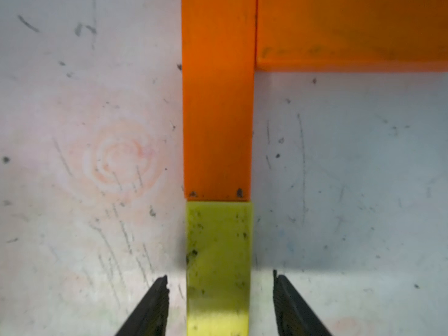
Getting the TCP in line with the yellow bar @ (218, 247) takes 0.1 centimetres to the right and 1.8 centimetres up.
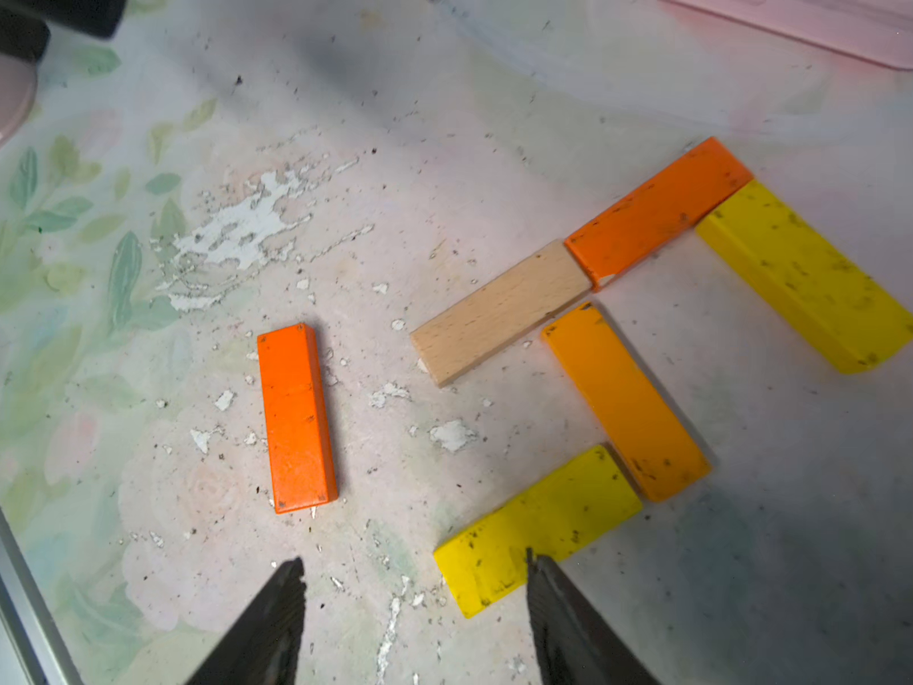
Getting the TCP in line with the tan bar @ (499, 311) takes 4.5 centimetres to the right and 2.0 centimetres up.
